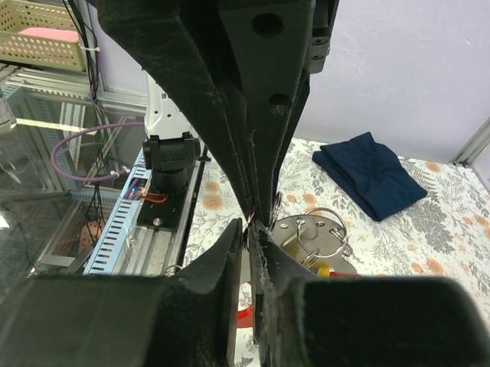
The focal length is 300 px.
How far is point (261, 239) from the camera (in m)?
0.113
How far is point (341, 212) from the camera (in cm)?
61.1
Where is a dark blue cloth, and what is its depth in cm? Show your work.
Position in the image: (363, 166)
Endpoints: (339, 143), (405, 208)
Apparent size = sqrt((405 - 339)^2 + (208 - 143)^2) = 93 px
Physical size ≈ 20.8 cm
Distance from the camera = focal length * physical size / apparent size = 300 * 20.8 / 93 = 67.1 cm
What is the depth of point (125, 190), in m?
0.558
